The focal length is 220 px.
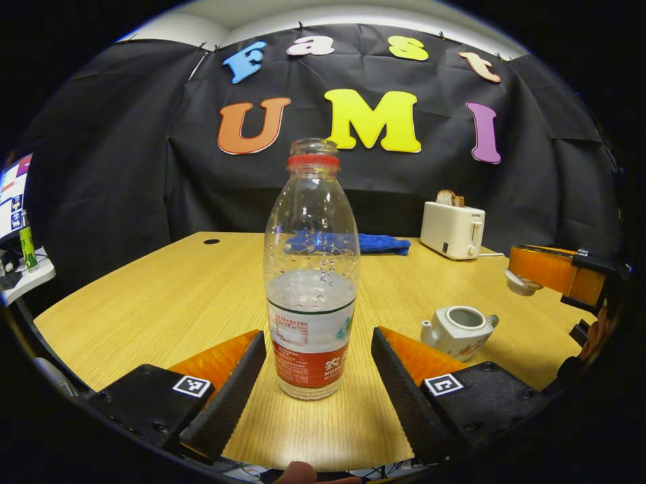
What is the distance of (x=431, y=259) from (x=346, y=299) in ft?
1.483

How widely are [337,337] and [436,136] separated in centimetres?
78.3

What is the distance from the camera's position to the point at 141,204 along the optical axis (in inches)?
23.39

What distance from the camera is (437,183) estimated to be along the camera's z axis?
2.082 feet

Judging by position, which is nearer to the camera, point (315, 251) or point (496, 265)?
point (315, 251)

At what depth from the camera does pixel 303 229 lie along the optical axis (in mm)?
107

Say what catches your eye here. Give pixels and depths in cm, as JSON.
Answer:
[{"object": "table", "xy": [175, 296], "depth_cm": 28.0}]

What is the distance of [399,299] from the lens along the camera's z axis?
0.308 meters

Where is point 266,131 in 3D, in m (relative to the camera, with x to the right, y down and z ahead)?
(-0.199, -0.449, 0.654)

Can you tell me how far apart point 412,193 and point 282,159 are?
454 mm

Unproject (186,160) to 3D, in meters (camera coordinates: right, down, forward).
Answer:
(-0.552, -0.379, 0.682)

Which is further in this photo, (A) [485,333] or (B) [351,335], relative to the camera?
(B) [351,335]

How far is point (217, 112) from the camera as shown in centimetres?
63.9

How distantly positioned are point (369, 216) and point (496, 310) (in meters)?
0.503

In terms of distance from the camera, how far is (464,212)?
0.444 m

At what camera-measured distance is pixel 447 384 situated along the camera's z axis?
5.9 centimetres

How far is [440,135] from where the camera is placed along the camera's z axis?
0.591m

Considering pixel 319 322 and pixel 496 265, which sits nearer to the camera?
pixel 319 322
